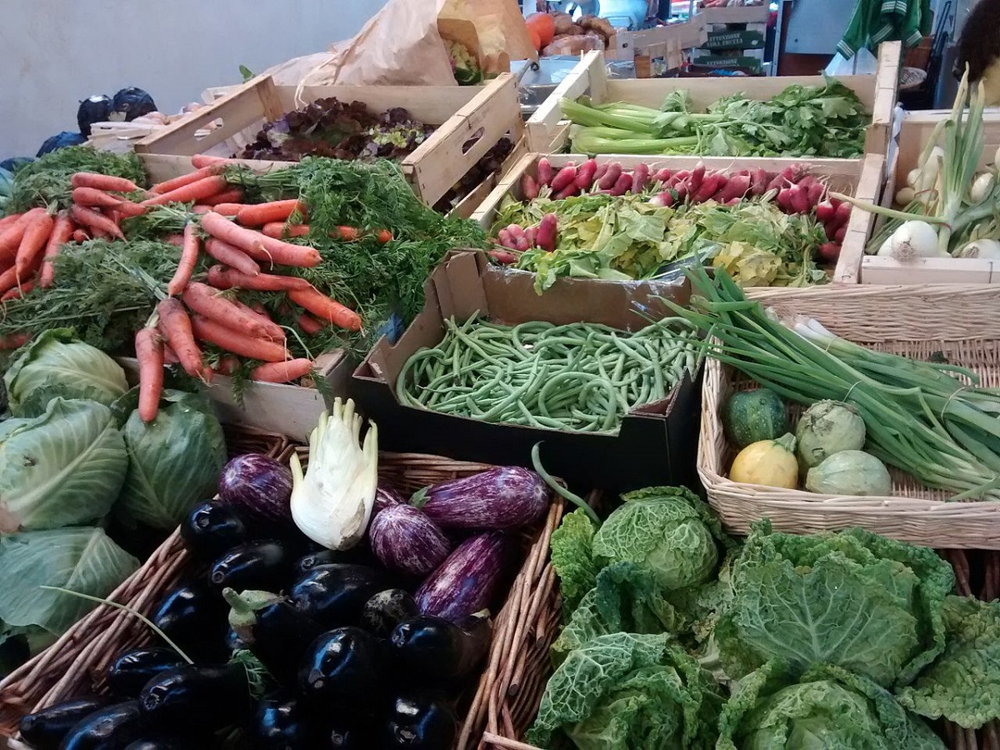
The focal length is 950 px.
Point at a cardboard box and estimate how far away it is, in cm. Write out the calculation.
Location: (502, 444)
Endpoints: (379, 342), (697, 423)
Size in pixels = √((697 − 379)² + (423 − 342)²) = 328 px
Actual size ≈ 35.9 cm
Distance = focal length × actual size / size in pixels = 950 × 35.9 / 328 = 104.0 cm
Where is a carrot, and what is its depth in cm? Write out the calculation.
Location: (259, 243)
Endpoints: (201, 222), (318, 264)
Size in pixels = √((318 − 201)² + (264 − 222)²) = 124 px
Actual size ≈ 15.5 cm
Distance = focal length × actual size / size in pixels = 950 × 15.5 / 124 = 118.8 cm
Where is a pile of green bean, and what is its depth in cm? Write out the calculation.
Location: (549, 373)
Endpoints: (399, 379), (696, 364)
Size in pixels = √((696 − 399)² + (379 − 364)²) = 297 px
Actual size ≈ 34.5 cm
Distance = focal length × actual size / size in pixels = 950 × 34.5 / 297 = 110.4 cm
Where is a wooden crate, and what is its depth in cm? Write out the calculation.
Location: (829, 169)
Endpoints: (508, 172), (877, 196)
Size in pixels = √((877 − 508)² + (196 − 172)²) = 370 px
Actual size ≈ 53.2 cm
Distance = focal length × actual size / size in pixels = 950 × 53.2 / 370 = 136.6 cm
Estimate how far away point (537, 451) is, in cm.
97.4
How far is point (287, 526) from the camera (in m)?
0.991
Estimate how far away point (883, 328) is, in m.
1.049
